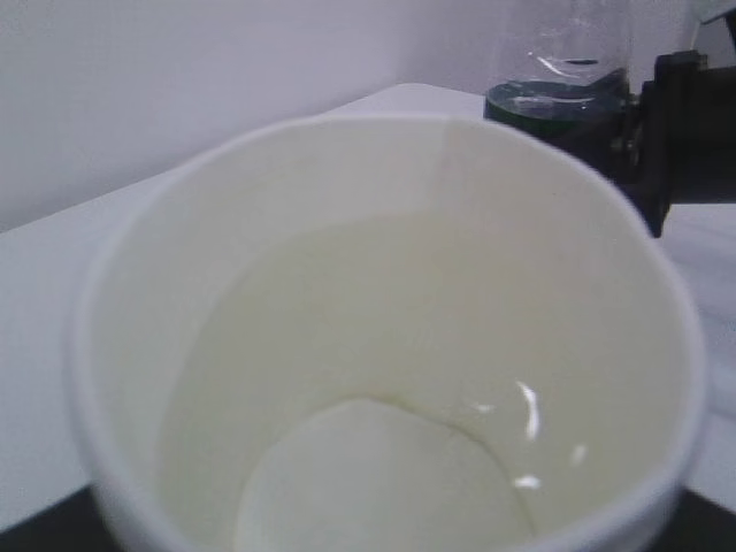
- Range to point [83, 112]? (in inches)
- Approx. 15.8 inches.
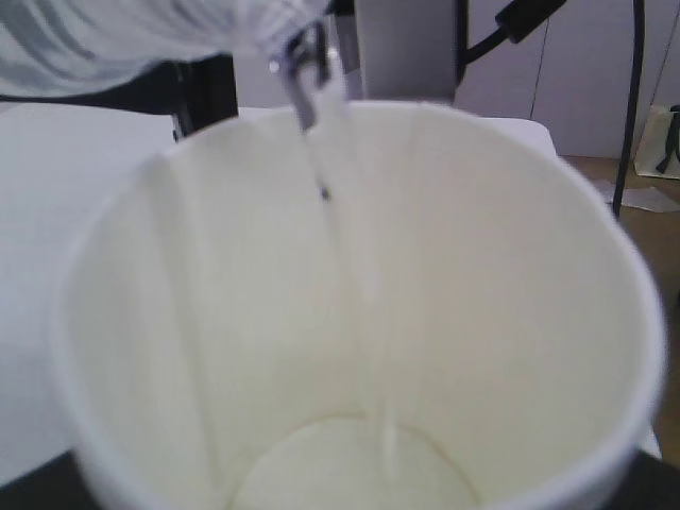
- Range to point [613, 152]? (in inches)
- Approx. 67.7 inches.
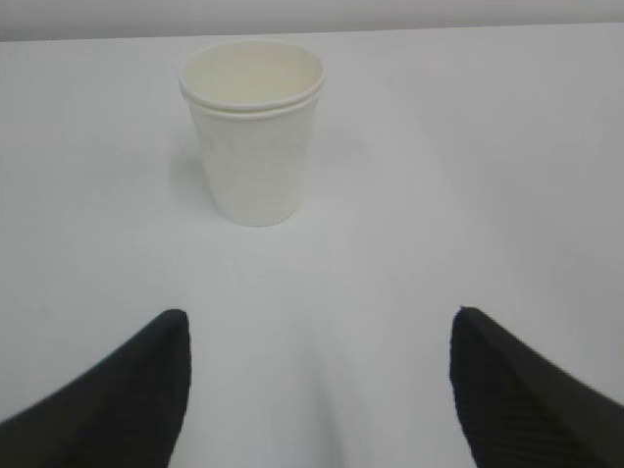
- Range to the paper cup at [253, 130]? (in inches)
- Approx. 8.8 inches.
